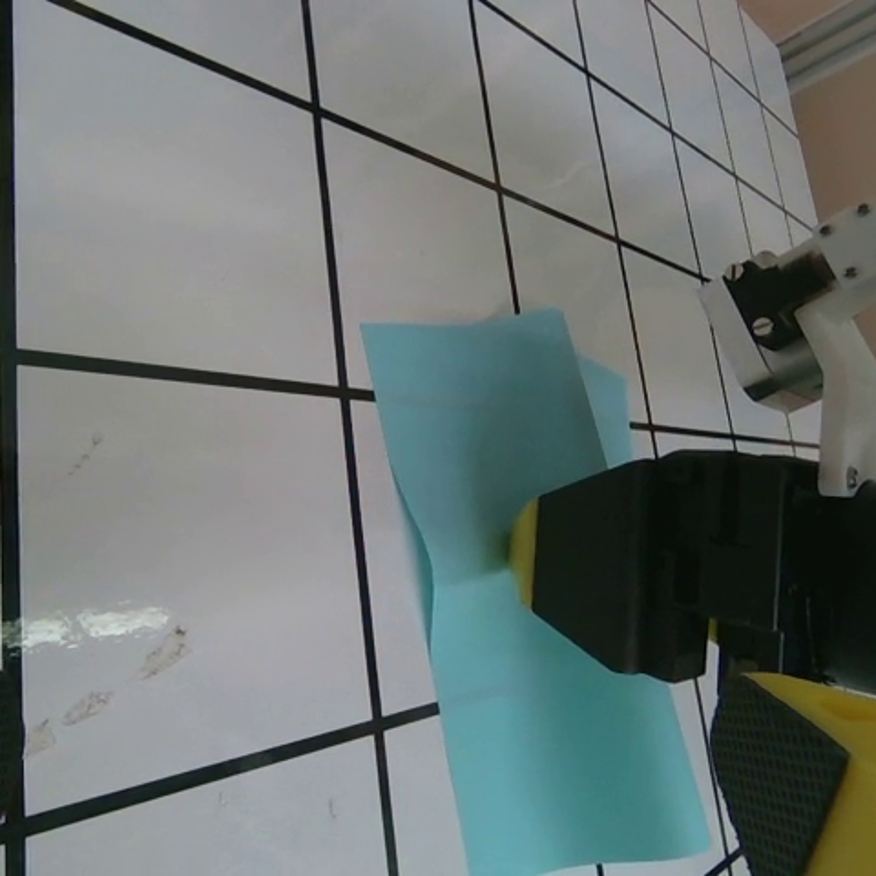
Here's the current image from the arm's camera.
[request] how far forward along the gripper's pointing direction is the paper at 568,758 relative to the finger tips
[reply] 11.4 cm.
[request] Please give the horizontal and the vertical move that line up the jaws with the paper at 568,758.
[reply] 7.5 cm to the right; 14.6 cm down.
